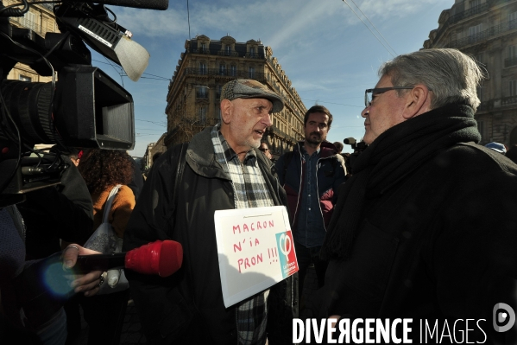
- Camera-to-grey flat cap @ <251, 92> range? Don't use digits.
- one hundred twenty-eight centimetres
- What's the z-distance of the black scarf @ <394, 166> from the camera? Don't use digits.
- eighty-six centimetres
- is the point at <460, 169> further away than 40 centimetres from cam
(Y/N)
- Y
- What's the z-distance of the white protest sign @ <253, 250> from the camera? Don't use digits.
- one hundred nine centimetres
